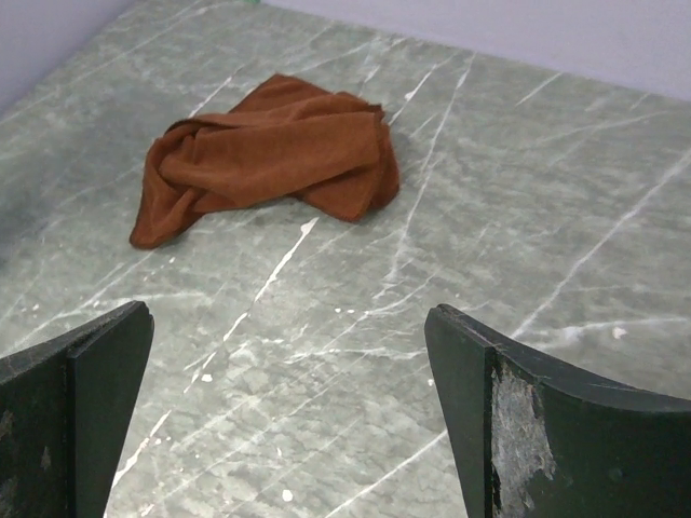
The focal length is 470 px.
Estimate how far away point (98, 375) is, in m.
0.112
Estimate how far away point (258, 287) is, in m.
0.419
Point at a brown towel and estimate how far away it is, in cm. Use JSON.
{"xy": [298, 145], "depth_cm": 43.7}
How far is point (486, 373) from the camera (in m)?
0.099
